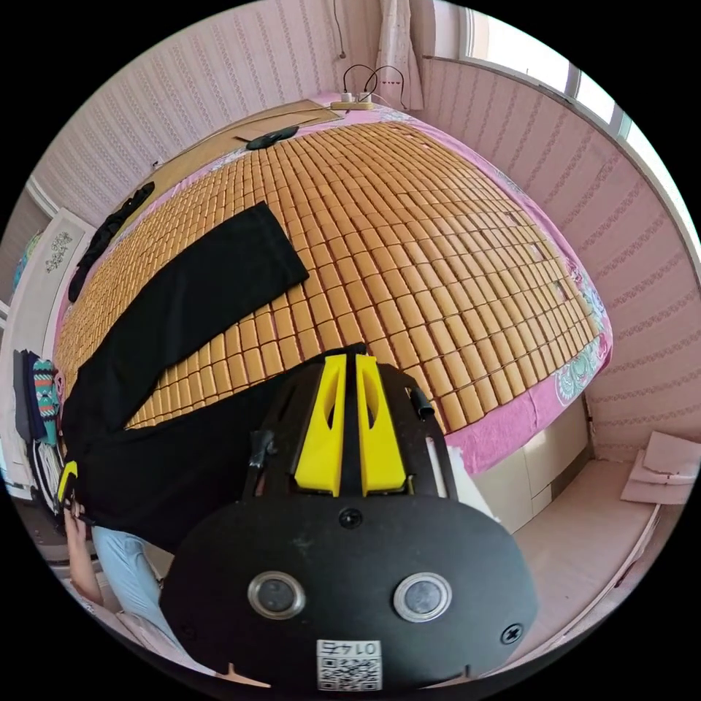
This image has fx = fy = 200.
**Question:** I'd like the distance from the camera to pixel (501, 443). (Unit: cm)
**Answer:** 21.4 centimeters.

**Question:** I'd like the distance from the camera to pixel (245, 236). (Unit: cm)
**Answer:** 30.8 centimeters.

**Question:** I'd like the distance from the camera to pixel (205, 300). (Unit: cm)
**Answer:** 27.9 centimeters.

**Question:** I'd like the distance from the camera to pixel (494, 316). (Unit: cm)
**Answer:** 24.6 centimeters.

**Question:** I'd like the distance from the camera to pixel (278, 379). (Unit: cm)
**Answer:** 23.7 centimeters.

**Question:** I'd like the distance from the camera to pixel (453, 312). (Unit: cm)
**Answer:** 25.0 centimeters.

